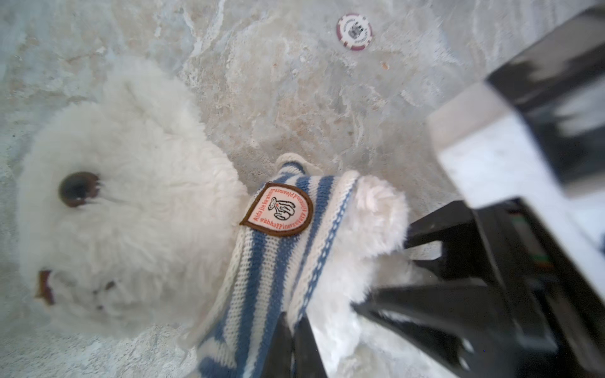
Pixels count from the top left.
From the camera's viewpoint, the closer of the badge @ <278, 209> and the poker chip @ <354, 31> is the badge.
From the camera's viewpoint, the closer of the surface at <388, 115> and the navy-and-white striped shirt @ <271, 261> is the navy-and-white striped shirt @ <271, 261>.
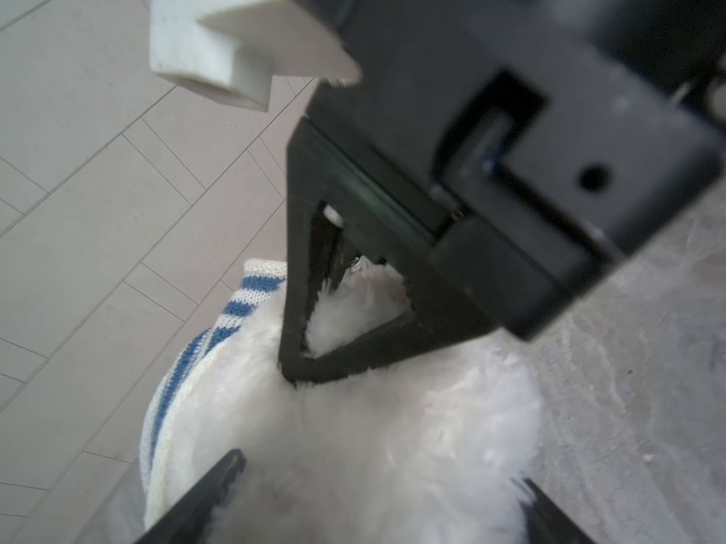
From the camera's viewpoint, the closer of the surface at <605, 417> and the surface at <235, 364> is the surface at <235, 364>.
From the camera's viewpoint, the closer of the surface at <236, 161> and the surface at <689, 416> is the surface at <689, 416>.
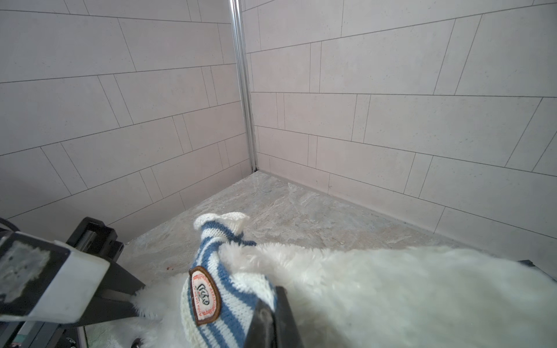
From the camera's viewpoint, the closer of the chest badge @ <205, 295> and the empty sleeve @ <223, 225> is the chest badge.
From the camera's viewpoint, the closer of the surface at <232, 268> and the surface at <252, 198> is the surface at <232, 268>.
